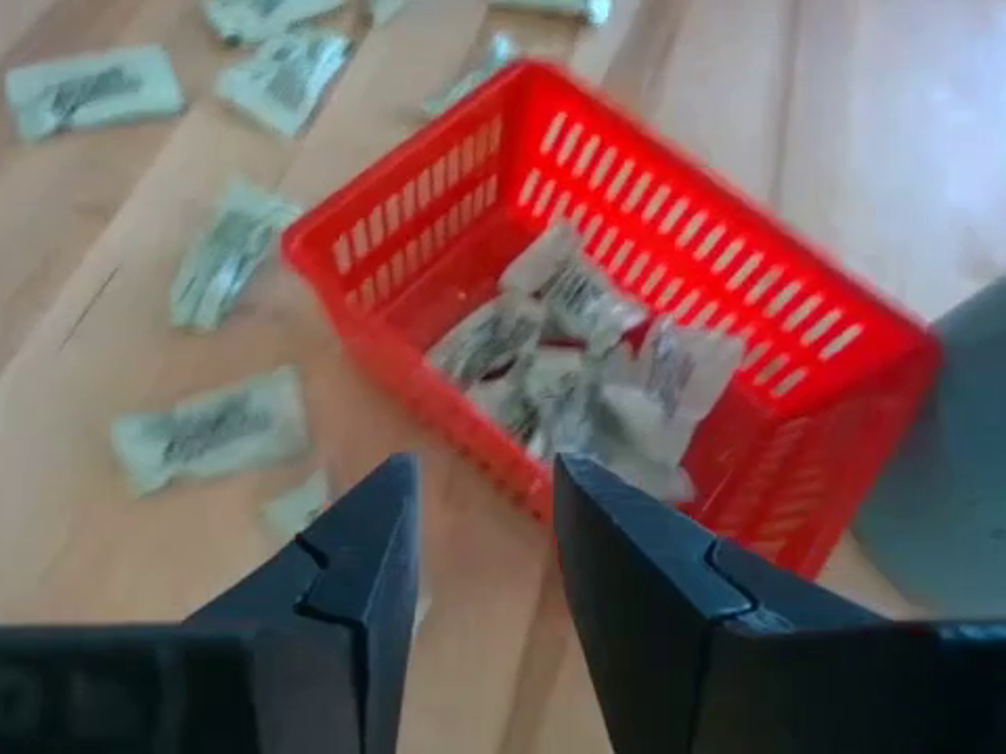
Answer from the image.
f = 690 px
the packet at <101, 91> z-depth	260 mm
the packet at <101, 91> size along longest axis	61 mm
